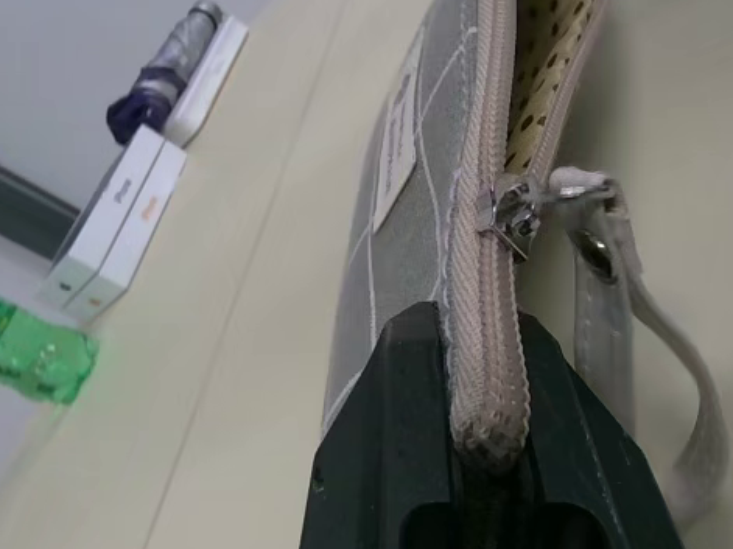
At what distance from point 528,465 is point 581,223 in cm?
3.3

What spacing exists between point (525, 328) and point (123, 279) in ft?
1.643

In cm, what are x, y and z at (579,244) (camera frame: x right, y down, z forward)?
(3.0, -0.4, 8.6)

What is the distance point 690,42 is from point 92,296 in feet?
1.657

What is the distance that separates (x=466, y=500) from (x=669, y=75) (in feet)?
0.435

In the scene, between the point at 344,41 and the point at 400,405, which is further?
the point at 344,41

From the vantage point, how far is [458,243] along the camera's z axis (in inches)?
3.07

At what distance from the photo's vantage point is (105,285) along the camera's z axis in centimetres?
52.5

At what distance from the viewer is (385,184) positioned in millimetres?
163

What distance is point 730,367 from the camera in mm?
101

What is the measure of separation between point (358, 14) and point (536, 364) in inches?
15.41

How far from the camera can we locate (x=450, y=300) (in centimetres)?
7.6

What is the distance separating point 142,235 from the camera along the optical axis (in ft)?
1.810

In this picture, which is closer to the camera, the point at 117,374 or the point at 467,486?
the point at 467,486

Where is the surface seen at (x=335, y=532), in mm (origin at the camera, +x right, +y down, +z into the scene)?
(-3, 24, 58)

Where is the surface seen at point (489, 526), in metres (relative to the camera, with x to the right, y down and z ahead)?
(0.014, 0.028, 0.068)

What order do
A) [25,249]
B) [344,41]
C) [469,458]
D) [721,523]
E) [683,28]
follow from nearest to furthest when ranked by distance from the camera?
[469,458], [721,523], [683,28], [344,41], [25,249]

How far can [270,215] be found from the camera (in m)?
0.346

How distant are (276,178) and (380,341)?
1.014 ft

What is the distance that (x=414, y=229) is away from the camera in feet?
0.435

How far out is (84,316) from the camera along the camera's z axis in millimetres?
561

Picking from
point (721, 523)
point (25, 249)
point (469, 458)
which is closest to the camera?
point (469, 458)

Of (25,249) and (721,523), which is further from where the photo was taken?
(25,249)
